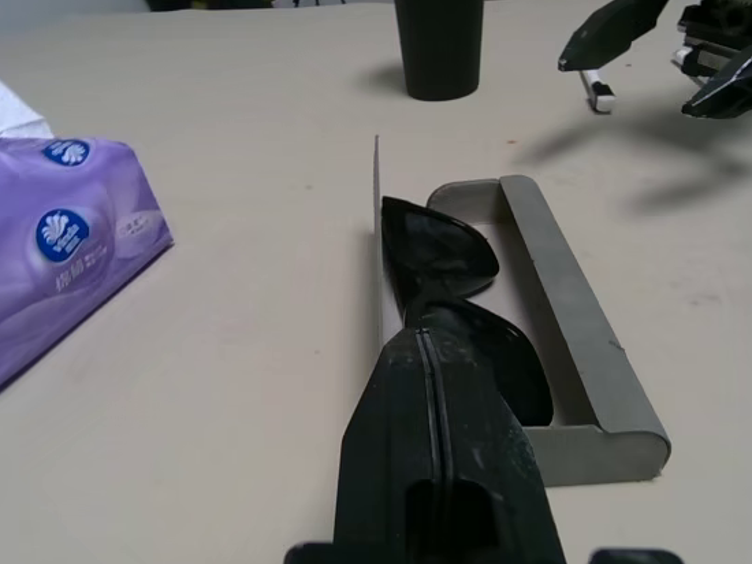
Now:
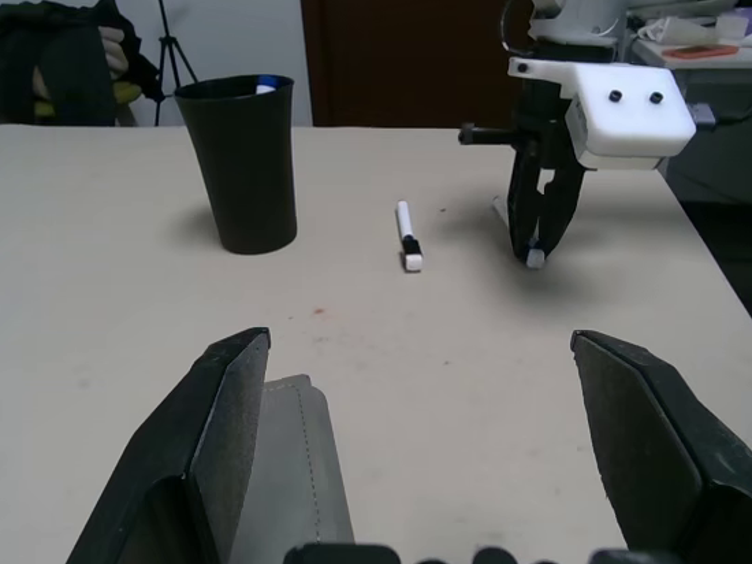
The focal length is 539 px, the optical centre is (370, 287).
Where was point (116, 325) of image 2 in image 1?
[326, 150]
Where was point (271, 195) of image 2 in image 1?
[463, 38]
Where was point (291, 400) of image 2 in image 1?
[514, 184]
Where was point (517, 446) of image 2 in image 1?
[726, 242]
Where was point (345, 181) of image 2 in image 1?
[519, 43]
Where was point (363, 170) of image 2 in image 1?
[536, 34]
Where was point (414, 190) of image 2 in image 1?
hidden
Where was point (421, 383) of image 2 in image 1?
[622, 195]
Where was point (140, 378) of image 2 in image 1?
[357, 186]
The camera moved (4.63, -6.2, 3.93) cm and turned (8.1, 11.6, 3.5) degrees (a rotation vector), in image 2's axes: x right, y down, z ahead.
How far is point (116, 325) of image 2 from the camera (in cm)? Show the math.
In image 1: (326, 150)
Lens distortion: small
Corrected for the turn = (326, 150) rotated by (-8.1, -11.6, -3.5) degrees = (209, 232)
Parallax in x = 209 - 116 = 93 px
Pixels from centre = 209 - 370 = -161 px
Depth = (focal length × move right - pixels from centre × move ahead) / parallax = (539 × 4.63 - (-161) × 3.93) / 93 = (2495.57 - (-632.73)) / 93 = 3128.3 / 93 = 33.6 cm
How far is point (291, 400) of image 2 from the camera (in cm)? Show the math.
In image 1: (514, 184)
Lens distortion: small
Corrected for the turn = (514, 184) rotated by (-8.1, -11.6, -3.5) degrees = (396, 259)
Parallax in y = 259 - 400 = -141 px
Pixels from centre = 259 - 287 = -28 px
Depth = (focal length × move down - pixels from centre × move ahead) / parallax = (539 × (-6.2) - (-28) × 3.93) / (-141) = (-3341.8 - (-110.04)) / (-141) = -3231.76 / (-141) = 22.9 cm
